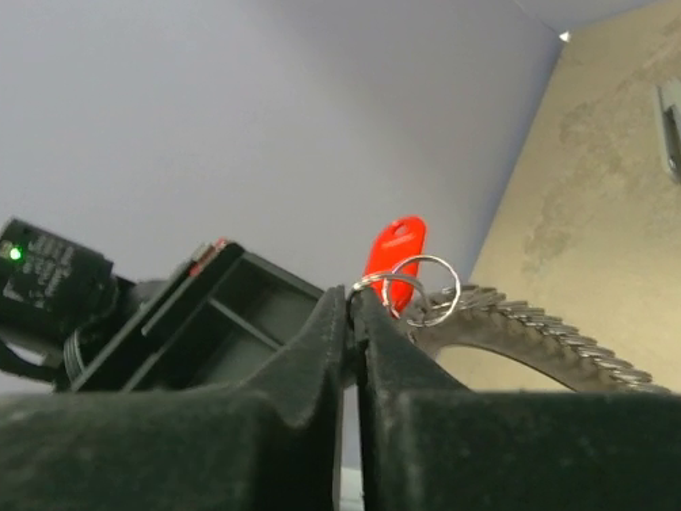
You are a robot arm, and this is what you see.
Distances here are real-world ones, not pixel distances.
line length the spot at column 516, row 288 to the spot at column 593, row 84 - 35 centimetres
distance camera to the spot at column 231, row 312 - 20 centimetres
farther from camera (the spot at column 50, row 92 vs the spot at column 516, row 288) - the spot at column 516, row 288
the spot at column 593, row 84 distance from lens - 82 centimetres
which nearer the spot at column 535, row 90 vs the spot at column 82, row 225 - the spot at column 82, row 225
